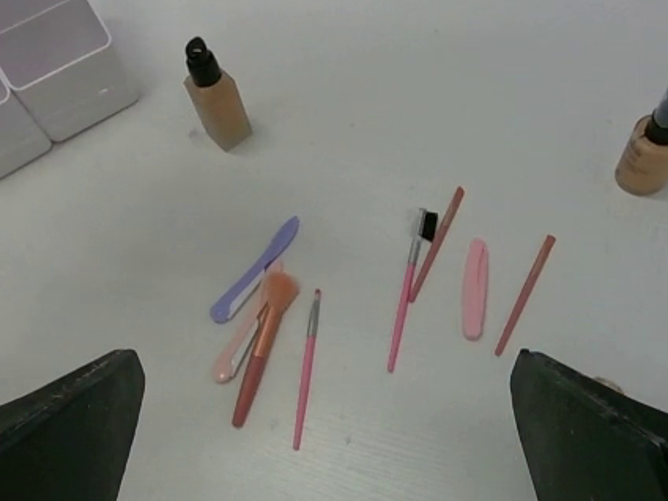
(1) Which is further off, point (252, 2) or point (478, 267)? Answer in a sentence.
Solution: It would be point (252, 2).
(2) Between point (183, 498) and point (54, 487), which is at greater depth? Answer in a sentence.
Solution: Point (183, 498) is deeper.
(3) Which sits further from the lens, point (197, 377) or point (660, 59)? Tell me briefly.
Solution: Point (660, 59).
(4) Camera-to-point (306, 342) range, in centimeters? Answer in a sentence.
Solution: Point (306, 342) sits about 45 cm away.
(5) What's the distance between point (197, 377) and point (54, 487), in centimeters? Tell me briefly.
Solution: About 35 cm.
